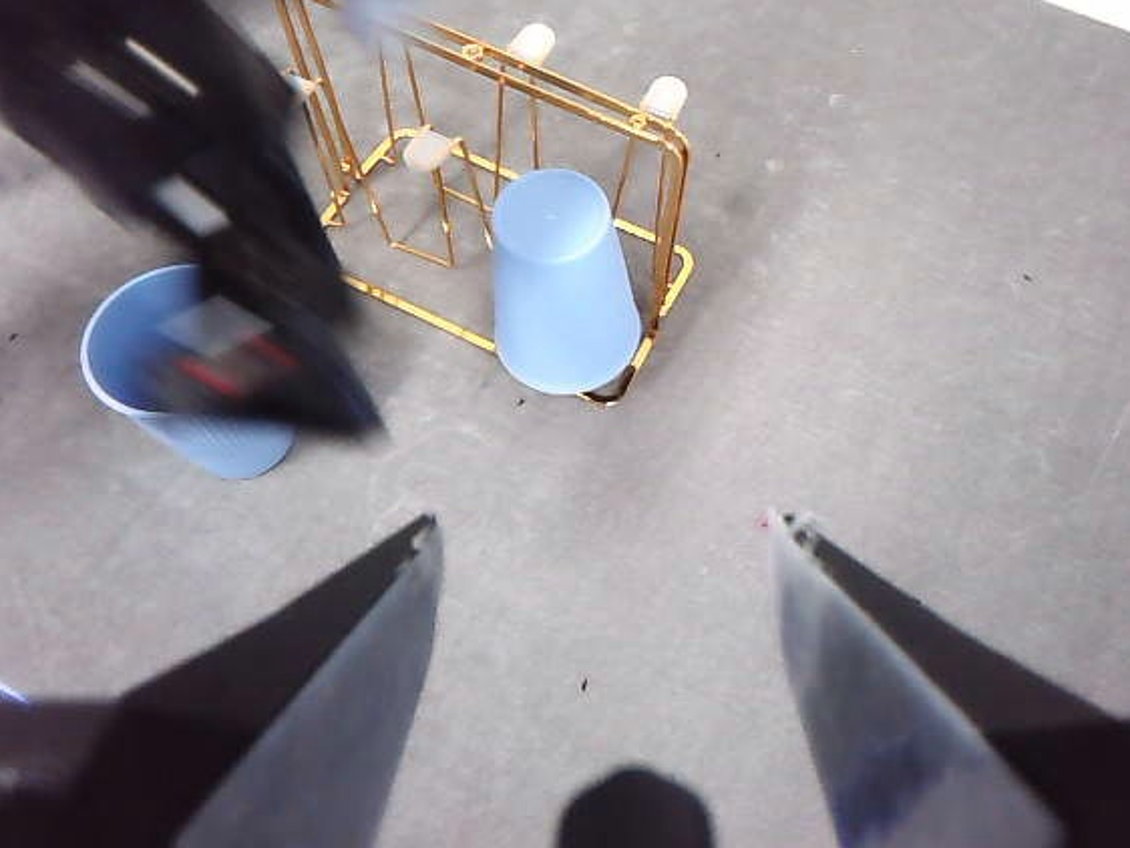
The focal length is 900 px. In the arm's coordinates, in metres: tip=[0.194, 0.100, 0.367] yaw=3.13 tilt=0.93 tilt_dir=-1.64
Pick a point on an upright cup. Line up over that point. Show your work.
Upright cup: pixel (216, 443)
Where the gripper would land: (547, 810)
Error right in the picture ≈ -0.173 m
Error up in the picture ≈ 0.153 m
Picture right, in the arm's axes = (cos(yaw), sin(yaw)) = (cos(3.13), sin(3.13)) = (-1.000, 0.012)
Picture up, in the arm's axes = (-sin(yaw), cos(yaw)) = (-0.012, -1.000)
Move = error right × picture right + error up × picture up = -0.173 × (-1.000, 0.012) + 0.153 × (-0.012, -1.000) = (0.171, -0.155) m
Target = tip + move = (0.194, 0.100) + (0.171, -0.155) = (0.365, -0.055) m
Length of the move = √(0.171² + (-0.155)²) = 0.231 m
Already lined up (within 0.02 m)? 0.231 ≥ 0.02, so no
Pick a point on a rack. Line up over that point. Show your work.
Rack: pixel (533, 41)
Where the gripper would land: (547, 810)
Error right in the picture ≈ -0.032 m
Error up in the picture ≈ 0.364 m
Picture right, in the arm's axes = (cos(yaw), sin(yaw)) = (cos(3.13), sin(3.13)) = (-1.000, 0.012)
Picture up, in the arm's axes = (-sin(yaw), cos(yaw)) = (-0.012, -1.000)
Move = error right × picture right + error up × picture up = -0.032 × (-1.000, 0.012) + 0.364 × (-0.012, -1.000) = (0.028, -0.364) m
Target = tip + move = (0.194, 0.100) + (0.028, -0.364) = (0.222, -0.264) m
Length of the move = √(0.028² + (-0.364)²) = 0.365 m
Already lined up (within 0.02 m)? 0.365 ≥ 0.02, so no
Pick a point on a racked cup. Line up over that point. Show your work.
Racked cup: pixel (559, 288)
Where the gripper would land: (547, 810)
Error right in the picture ≈ -0.010 m
Error up in the picture ≈ 0.202 m
Picture right, in the arm's axes = (cos(yaw), sin(yaw)) = (cos(3.13), sin(3.13)) = (-1.000, 0.012)
Picture up, in the arm's axes = (-sin(yaw), cos(yaw)) = (-0.012, -1.000)
Move = error right × picture right + error up × picture up = -0.010 × (-1.000, 0.012) + 0.202 × (-0.012, -1.000) = (0.008, -0.202) m
Target = tip + move = (0.194, 0.100) + (0.008, -0.202) = (0.202, -0.102) m
Length of the move = √(0.008² + (-0.202)²) = 0.202 m
Already lined up (within 0.02 m)? 0.202 ≥ 0.02, so no
